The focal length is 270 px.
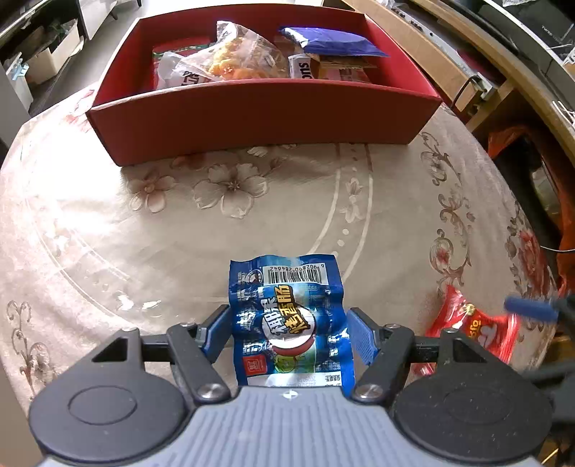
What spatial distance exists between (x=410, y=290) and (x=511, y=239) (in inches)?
6.81

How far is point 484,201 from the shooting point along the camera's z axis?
237 mm

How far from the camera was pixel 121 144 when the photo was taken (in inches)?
6.27

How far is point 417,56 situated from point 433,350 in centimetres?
51.2

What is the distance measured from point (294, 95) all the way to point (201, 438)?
0.186 metres

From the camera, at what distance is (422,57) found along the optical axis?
0.345 metres

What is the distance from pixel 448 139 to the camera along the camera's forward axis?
0.257m

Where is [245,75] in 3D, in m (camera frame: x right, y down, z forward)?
(-0.034, -0.134, 0.173)

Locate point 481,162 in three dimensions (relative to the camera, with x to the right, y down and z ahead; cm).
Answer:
(23.9, -10.9, 25.8)

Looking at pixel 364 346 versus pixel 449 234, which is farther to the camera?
pixel 449 234

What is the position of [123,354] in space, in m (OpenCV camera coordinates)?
(-0.060, 0.038, 0.078)

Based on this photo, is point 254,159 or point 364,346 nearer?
point 364,346

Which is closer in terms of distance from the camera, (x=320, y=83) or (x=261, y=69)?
(x=320, y=83)

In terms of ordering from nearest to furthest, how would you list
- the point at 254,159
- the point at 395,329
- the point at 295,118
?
the point at 395,329
the point at 295,118
the point at 254,159

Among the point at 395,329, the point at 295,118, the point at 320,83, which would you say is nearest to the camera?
the point at 395,329

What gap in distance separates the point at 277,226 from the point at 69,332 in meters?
0.177

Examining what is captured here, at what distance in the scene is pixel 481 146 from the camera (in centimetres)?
26.9

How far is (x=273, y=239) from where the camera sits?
0.186 metres

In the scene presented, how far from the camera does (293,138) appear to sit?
20.6 centimetres

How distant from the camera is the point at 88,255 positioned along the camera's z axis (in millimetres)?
159

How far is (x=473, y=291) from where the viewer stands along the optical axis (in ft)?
0.656

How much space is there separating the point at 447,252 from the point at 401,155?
103 mm

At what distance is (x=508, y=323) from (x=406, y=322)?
0.282 ft
